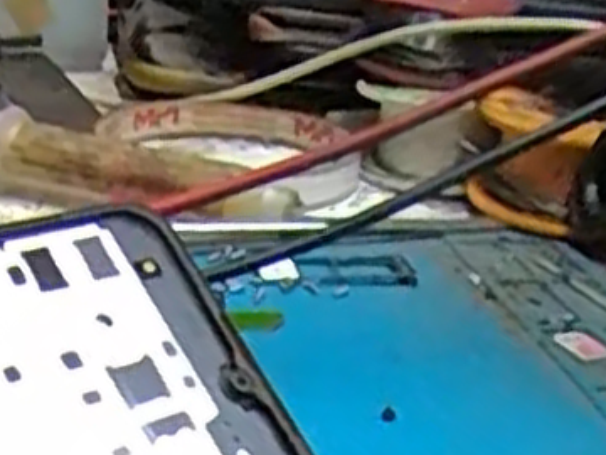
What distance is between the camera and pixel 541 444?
0.229 metres

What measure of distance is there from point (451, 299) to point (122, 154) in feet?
0.325

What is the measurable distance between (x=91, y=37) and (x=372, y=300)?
27.9 centimetres

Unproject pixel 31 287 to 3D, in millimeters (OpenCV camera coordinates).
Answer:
(-41, 9, 183)

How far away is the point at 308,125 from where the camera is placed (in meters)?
0.411

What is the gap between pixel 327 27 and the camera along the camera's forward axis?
412 mm

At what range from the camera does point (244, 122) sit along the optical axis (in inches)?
16.27

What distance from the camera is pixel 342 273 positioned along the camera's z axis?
0.299 m

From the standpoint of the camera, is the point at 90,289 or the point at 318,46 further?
the point at 318,46

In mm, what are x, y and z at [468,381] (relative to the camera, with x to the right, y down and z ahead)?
(34, 32, 251)

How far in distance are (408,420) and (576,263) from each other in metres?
0.104

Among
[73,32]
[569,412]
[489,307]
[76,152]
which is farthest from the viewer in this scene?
[73,32]

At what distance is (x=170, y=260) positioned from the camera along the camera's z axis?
7.77 inches

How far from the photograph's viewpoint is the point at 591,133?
32.5 centimetres

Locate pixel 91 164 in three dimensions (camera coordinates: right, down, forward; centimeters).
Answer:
(-5.7, -1.7, 32.6)

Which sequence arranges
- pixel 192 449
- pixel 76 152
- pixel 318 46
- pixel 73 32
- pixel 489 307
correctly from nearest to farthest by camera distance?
pixel 192 449 < pixel 489 307 < pixel 76 152 < pixel 318 46 < pixel 73 32

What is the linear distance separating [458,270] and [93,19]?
0.872 ft

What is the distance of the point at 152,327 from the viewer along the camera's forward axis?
188 mm

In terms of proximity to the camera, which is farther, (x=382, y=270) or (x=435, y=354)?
(x=382, y=270)

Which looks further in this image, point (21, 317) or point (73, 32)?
point (73, 32)

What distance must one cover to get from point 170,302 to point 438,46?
21.8cm

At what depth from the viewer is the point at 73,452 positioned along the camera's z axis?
6.61 inches
